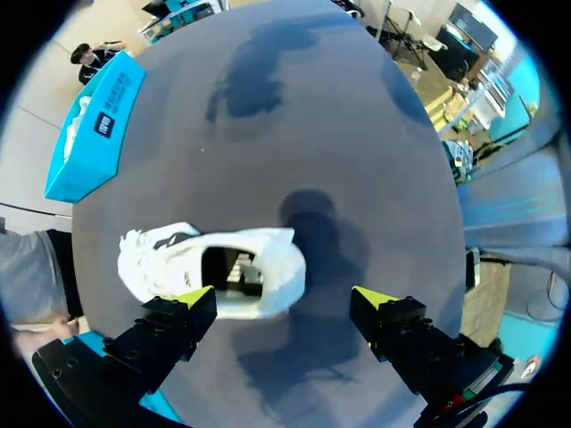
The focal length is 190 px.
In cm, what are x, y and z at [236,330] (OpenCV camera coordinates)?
(-6.7, 15.8, 22.7)

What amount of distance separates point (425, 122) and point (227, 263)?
0.380 meters

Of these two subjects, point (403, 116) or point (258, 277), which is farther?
point (403, 116)

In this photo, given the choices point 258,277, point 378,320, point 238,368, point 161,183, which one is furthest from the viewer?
point 161,183

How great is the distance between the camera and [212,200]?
0.251 meters

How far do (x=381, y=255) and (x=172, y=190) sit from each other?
0.321 metres

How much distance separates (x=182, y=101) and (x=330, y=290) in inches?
16.67

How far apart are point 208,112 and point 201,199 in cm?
15.7

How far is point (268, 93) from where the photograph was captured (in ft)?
0.864

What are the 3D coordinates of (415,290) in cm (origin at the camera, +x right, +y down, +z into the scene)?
(18.7, 10.3, 20.8)

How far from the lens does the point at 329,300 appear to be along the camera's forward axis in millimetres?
221

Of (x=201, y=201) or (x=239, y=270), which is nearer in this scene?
(x=239, y=270)

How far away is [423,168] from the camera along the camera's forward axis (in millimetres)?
225

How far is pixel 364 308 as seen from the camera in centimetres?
9.0

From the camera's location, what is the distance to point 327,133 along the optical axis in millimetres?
245

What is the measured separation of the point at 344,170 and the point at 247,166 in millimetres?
132

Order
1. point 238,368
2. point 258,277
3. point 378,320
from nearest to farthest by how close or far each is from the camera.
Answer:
point 378,320 → point 258,277 → point 238,368

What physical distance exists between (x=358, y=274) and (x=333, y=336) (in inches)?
3.69

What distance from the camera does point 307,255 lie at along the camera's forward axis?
23.0 centimetres

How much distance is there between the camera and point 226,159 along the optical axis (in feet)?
0.841

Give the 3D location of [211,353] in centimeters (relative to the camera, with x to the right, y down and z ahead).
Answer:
(-11.6, 21.5, 22.6)

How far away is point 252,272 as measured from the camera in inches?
7.65
